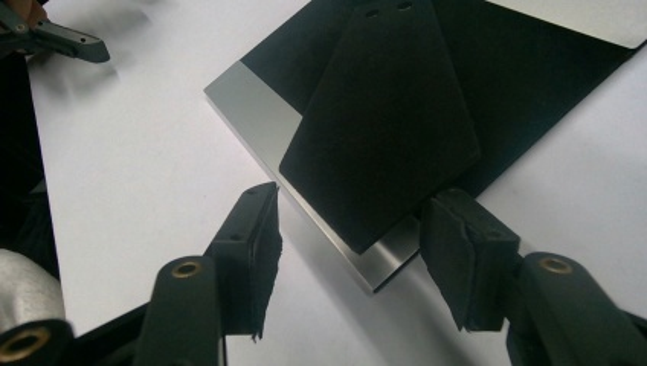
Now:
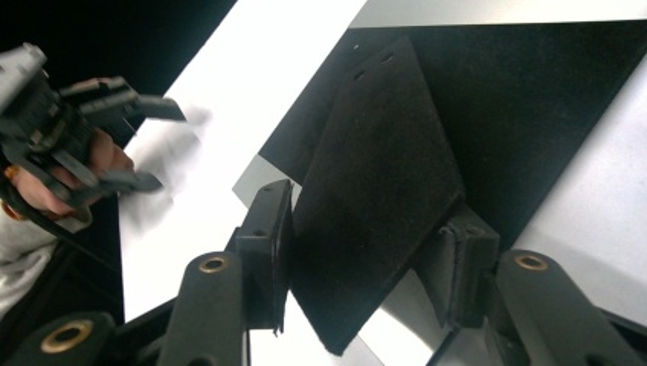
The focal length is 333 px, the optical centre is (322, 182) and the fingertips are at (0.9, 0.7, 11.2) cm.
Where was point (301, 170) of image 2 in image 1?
[293, 90]
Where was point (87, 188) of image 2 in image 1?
[11, 35]
